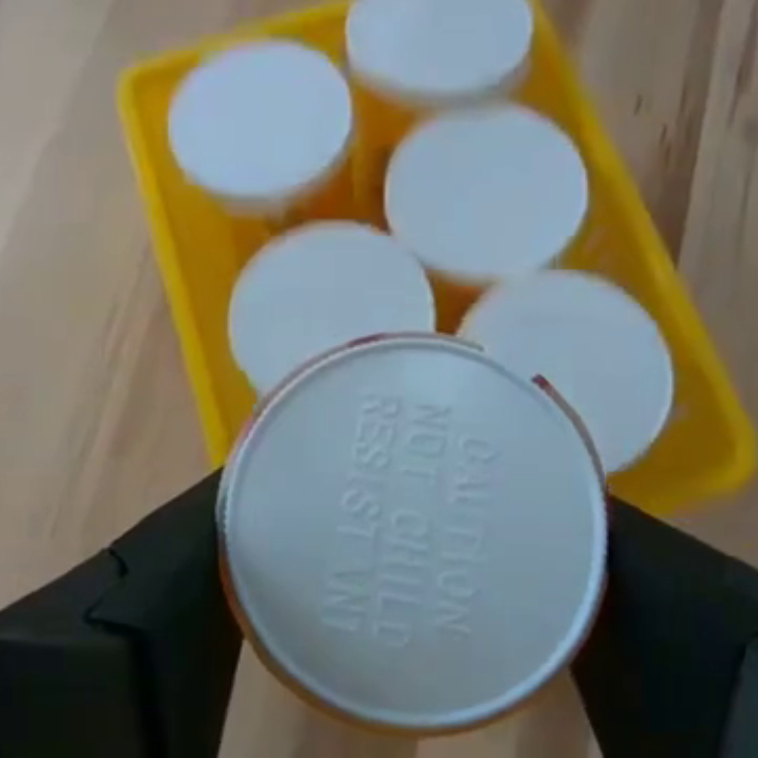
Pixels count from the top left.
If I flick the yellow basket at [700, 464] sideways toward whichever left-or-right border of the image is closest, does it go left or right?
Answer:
right
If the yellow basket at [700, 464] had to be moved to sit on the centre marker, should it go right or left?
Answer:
left
